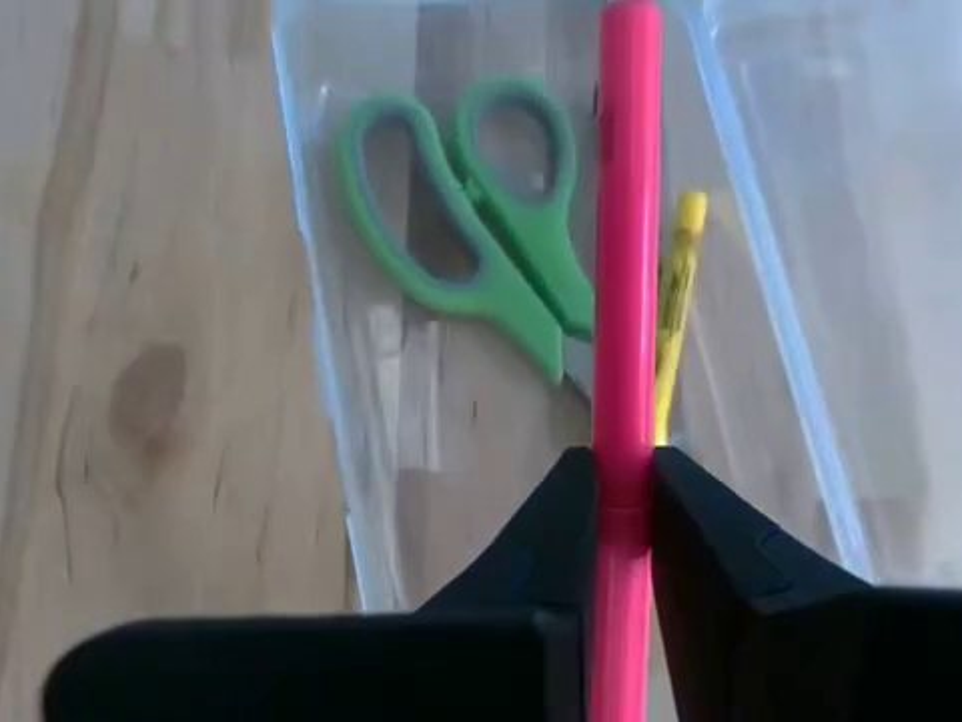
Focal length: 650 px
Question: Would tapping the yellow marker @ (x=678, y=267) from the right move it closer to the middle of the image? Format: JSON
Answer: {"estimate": "yes"}

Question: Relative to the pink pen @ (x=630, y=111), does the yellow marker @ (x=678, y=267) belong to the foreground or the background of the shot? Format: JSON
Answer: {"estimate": "the background"}

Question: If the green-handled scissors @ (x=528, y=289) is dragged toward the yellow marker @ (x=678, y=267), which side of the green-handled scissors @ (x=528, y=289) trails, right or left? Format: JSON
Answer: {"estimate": "left"}

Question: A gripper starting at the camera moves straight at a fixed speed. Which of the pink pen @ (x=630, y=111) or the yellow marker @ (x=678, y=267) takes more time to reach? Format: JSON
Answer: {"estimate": "the yellow marker"}

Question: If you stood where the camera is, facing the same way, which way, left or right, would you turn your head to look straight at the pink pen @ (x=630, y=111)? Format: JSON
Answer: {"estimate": "right"}

